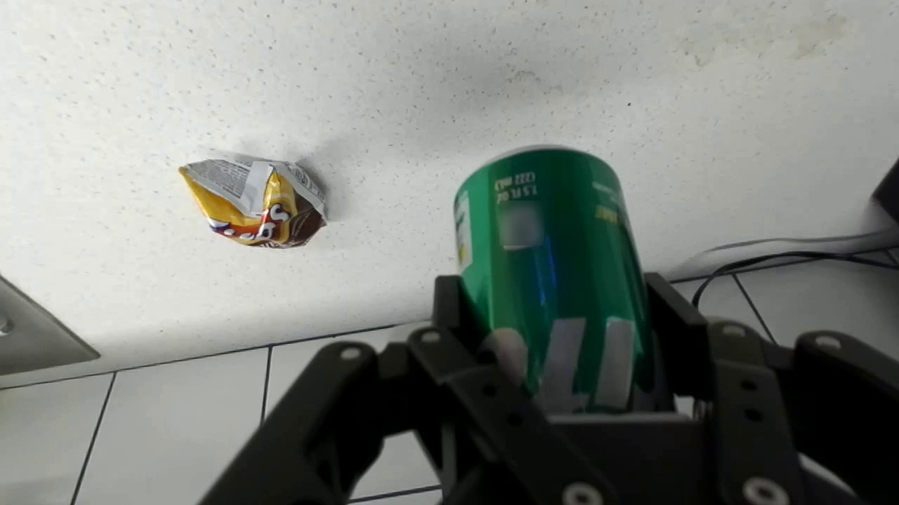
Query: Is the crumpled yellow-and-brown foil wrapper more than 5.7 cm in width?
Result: Yes
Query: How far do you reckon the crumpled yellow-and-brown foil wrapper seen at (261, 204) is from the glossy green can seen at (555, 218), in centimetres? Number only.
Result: 31.4
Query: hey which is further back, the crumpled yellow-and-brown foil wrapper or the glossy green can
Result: crumpled yellow-and-brown foil wrapper
